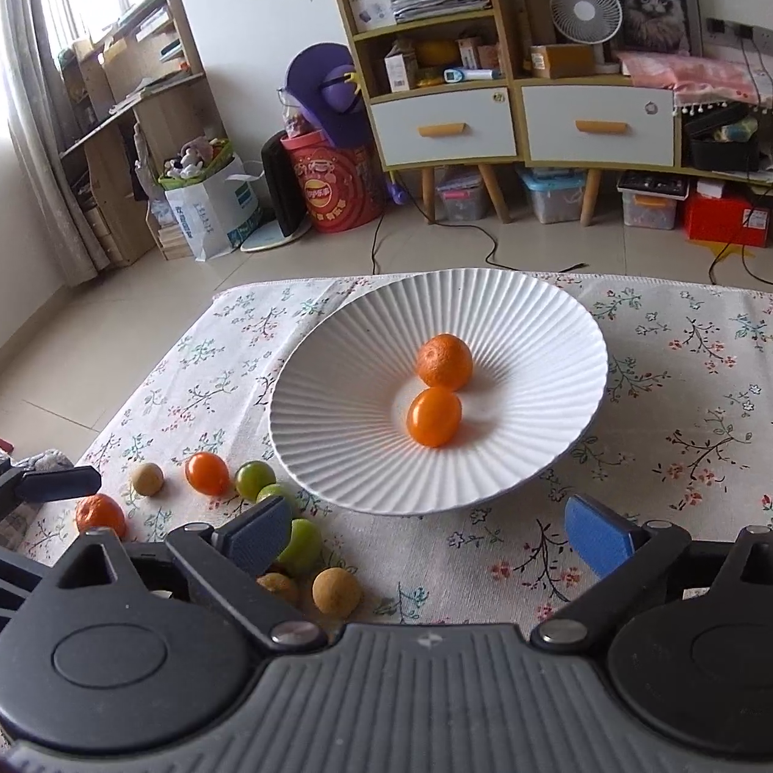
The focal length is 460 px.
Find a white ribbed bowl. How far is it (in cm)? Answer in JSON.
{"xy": [348, 383], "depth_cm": 31.1}
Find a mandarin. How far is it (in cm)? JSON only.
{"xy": [443, 363], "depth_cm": 28.5}
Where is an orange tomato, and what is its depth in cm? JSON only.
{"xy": [433, 418], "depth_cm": 26.0}
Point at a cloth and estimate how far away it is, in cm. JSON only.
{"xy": [745, 407], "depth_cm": 24.9}
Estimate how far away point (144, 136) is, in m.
1.226
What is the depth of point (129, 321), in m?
1.353
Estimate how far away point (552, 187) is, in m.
1.065
